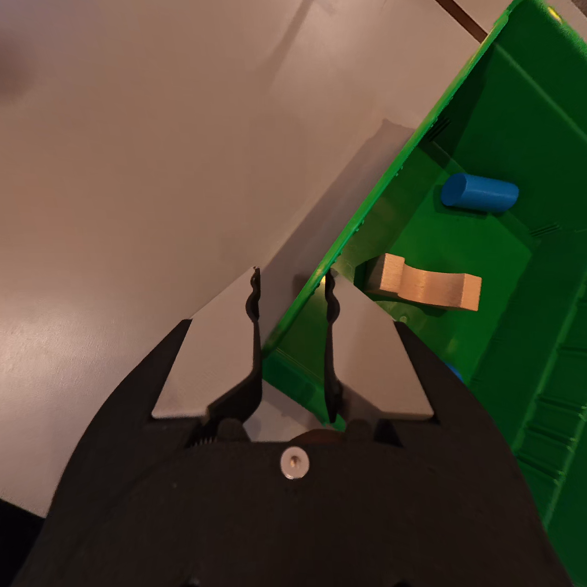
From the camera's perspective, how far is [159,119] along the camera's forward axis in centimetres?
19.6

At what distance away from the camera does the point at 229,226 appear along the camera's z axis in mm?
201

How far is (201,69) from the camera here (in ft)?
0.682

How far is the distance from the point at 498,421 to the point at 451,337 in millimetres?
76

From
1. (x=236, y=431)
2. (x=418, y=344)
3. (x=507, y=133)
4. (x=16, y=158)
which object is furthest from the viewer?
(x=507, y=133)

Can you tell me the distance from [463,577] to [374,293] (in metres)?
0.185

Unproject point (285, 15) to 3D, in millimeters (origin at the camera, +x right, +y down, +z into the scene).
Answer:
(-8, -260, 231)

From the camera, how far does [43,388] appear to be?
16.3 cm

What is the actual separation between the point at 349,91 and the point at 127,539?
319mm

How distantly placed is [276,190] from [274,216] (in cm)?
2.4

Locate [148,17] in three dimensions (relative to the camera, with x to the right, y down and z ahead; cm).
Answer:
(-11.9, -22.6, 20.2)

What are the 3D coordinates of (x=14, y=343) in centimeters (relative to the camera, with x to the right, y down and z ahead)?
(-18.3, 3.3, 16.2)

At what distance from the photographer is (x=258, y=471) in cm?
4.8

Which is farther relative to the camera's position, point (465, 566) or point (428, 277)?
point (428, 277)

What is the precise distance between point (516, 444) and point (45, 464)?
1.110 feet

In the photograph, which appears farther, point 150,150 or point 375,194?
point 150,150

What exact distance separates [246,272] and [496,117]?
254 millimetres

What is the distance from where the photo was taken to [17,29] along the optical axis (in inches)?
7.06

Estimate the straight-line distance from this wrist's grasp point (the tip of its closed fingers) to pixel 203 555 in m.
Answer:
0.127

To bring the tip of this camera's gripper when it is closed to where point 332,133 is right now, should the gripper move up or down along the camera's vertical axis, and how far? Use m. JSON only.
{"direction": "up", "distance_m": 0.136}

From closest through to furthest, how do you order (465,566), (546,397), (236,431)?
1. (465,566)
2. (236,431)
3. (546,397)

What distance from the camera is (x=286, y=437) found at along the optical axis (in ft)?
0.638

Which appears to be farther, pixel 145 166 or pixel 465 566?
pixel 145 166

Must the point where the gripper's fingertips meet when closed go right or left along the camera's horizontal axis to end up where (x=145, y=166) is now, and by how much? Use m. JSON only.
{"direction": "left", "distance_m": 0.114}

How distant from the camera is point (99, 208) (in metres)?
0.181

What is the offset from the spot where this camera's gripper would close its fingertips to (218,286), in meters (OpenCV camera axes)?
(-0.059, 0.009, 0.042)

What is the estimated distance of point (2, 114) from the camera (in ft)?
0.565
